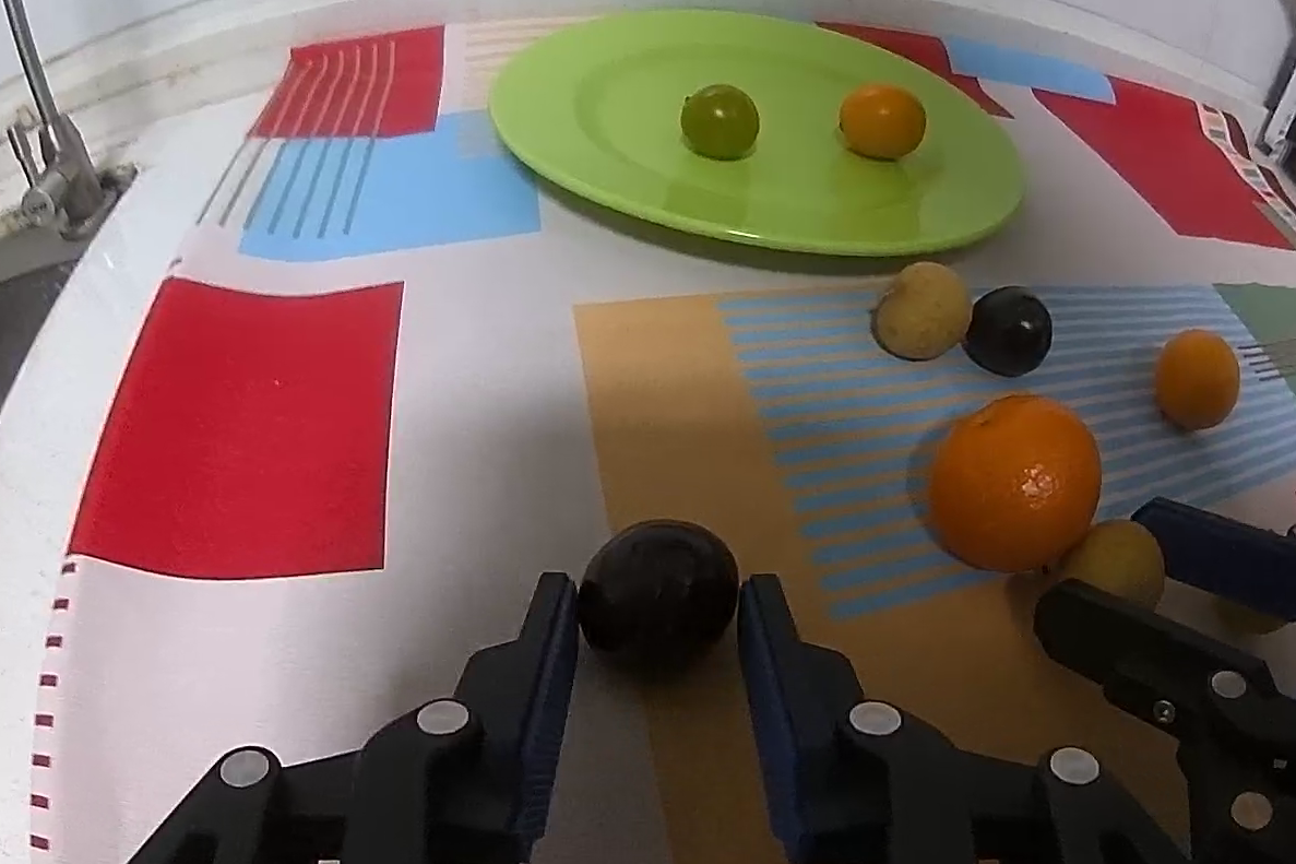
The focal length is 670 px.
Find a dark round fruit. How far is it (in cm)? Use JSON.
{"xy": [662, 590], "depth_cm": 10.8}
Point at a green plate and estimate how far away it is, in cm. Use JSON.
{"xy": [589, 102], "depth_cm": 24.9}
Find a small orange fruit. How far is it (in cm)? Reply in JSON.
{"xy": [1013, 487], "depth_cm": 11.8}
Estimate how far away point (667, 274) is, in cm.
19.6
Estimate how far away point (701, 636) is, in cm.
11.1
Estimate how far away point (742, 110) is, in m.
0.218
